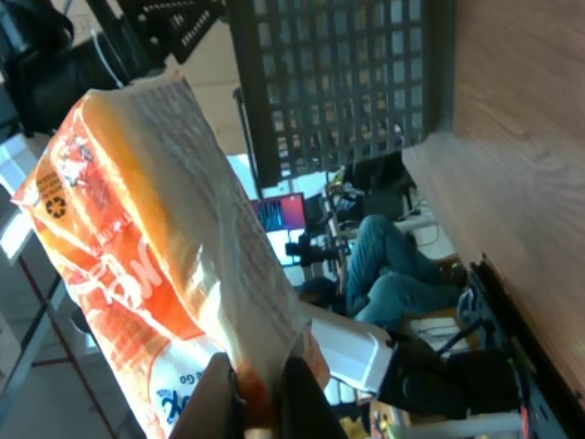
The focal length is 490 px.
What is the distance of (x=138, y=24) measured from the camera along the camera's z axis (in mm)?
418

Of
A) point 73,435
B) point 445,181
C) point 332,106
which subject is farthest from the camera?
point 73,435

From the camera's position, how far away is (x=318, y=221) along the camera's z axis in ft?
10.20

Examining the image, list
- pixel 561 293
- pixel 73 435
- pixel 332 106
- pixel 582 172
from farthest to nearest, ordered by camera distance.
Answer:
pixel 73 435 → pixel 332 106 → pixel 561 293 → pixel 582 172

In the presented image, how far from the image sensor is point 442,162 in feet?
2.38

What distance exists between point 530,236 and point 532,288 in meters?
0.06

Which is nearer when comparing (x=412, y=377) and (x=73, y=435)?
(x=412, y=377)

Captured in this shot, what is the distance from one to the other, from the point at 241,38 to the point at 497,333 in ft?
1.45

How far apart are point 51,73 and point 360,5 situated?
34.8 cm

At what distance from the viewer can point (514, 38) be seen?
1.509 ft

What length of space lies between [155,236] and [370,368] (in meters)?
0.45

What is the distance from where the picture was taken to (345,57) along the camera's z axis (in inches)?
23.36

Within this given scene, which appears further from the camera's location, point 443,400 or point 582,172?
point 443,400

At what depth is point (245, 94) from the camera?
591 mm

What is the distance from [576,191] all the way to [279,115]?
0.35m

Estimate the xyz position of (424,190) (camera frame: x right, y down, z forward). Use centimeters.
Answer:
(22.5, -5.0, 83.8)

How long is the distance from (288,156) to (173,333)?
1.892 ft

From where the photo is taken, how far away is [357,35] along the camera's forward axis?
58.0 cm

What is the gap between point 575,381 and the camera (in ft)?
1.46

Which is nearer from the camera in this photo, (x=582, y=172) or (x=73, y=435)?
(x=582, y=172)

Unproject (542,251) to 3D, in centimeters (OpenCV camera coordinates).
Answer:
(23.6, 3.0, 46.8)

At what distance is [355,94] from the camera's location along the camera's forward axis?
2.050 feet

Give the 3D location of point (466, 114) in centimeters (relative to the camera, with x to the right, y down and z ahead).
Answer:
(21.6, -13.1, 60.7)
